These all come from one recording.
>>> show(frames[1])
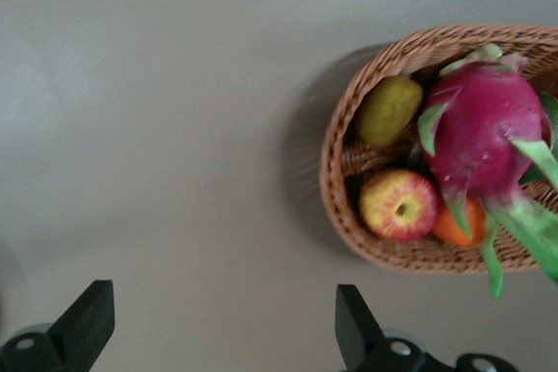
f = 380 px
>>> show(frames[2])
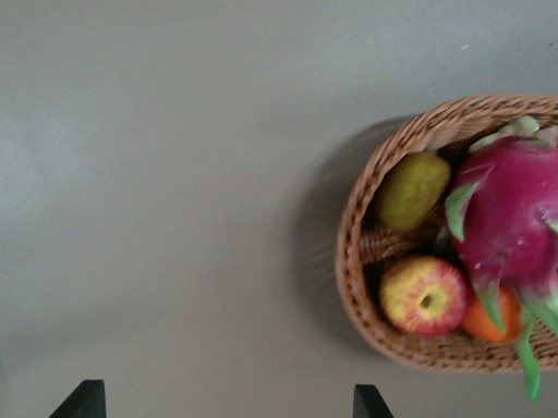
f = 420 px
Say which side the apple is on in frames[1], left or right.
Right.
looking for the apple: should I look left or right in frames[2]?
Right.
